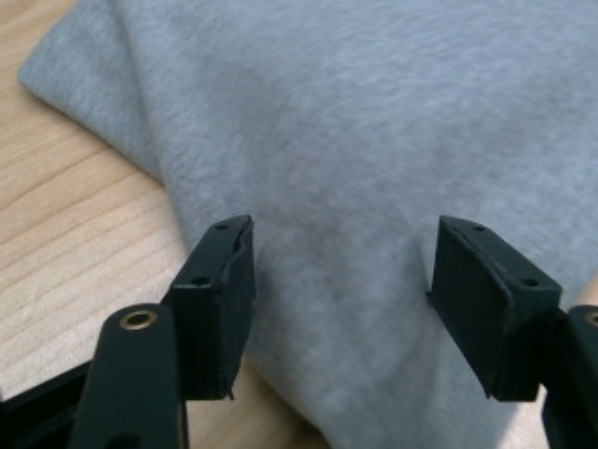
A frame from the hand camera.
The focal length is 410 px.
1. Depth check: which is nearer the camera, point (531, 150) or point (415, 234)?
Point (415, 234).
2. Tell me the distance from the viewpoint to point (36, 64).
I'd estimate 14.2cm.
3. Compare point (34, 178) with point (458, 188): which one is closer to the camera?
The closer one is point (458, 188).
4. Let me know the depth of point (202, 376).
Roughly 7.1cm from the viewpoint.
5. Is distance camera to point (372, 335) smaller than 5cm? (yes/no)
No
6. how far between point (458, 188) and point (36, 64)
Around 14.7cm, point to point.
